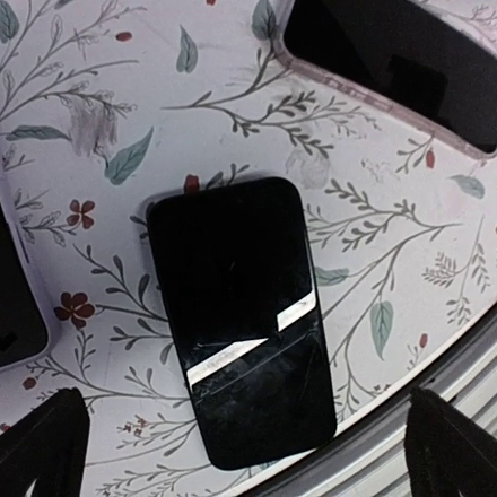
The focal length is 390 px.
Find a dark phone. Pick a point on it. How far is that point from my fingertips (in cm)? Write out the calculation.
Where the fingertips would meet: pixel (245, 415), depth: about 9.4 cm
Dark phone: pixel (230, 247), depth: about 17.4 cm
Ahead = object depth - fingertip depth = 17.4 - 9.4 = 8.0 cm
Right of the fingertips: about -0.6 cm
Down from the fingertips: about -3.9 cm
Straight-line distance = sqrt(ahead^2 + right^2 + down^2) = sqrt(8.0^2 + (-0.6)^2 + (-3.9)^2) = 8.9 cm
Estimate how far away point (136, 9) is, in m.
0.173
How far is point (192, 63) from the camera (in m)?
0.178
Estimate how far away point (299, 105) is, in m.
0.186
